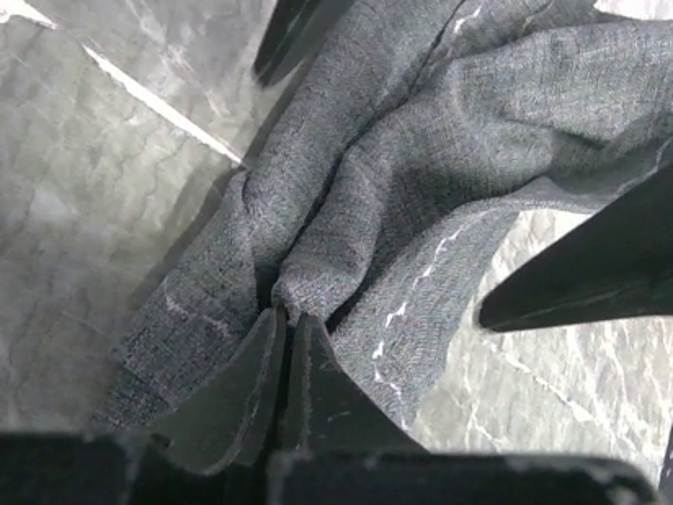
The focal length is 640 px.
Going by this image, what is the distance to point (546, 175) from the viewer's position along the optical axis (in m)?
0.247

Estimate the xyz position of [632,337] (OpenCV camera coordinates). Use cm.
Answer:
(16.5, 4.7, 35.7)

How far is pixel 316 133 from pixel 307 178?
1.4cm

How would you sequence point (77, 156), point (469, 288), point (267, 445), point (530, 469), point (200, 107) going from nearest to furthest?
point (530, 469)
point (267, 445)
point (77, 156)
point (200, 107)
point (469, 288)

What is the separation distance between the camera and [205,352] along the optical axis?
0.153 m

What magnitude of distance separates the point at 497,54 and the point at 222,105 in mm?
100

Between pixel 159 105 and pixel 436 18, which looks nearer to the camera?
pixel 159 105

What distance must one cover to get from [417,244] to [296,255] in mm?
43

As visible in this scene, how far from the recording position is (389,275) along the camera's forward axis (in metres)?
0.188

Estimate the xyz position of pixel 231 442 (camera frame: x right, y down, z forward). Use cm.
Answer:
(-1.3, 2.3, 7.6)

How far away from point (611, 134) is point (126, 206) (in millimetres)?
186

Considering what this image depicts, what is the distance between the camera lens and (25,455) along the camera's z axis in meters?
0.033

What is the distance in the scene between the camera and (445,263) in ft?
0.671

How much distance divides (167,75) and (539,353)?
20.8 cm

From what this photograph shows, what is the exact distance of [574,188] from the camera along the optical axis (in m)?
0.250

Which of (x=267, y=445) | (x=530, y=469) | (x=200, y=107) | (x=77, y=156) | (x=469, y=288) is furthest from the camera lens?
(x=469, y=288)

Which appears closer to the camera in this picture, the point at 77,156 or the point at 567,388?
the point at 77,156

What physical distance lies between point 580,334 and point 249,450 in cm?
27.8

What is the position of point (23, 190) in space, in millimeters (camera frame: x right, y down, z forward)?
(-73, -14, 146)

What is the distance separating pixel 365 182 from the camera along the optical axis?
0.190 metres

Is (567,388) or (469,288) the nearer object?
(469,288)

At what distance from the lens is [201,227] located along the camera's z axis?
0.177m

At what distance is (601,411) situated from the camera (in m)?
0.335
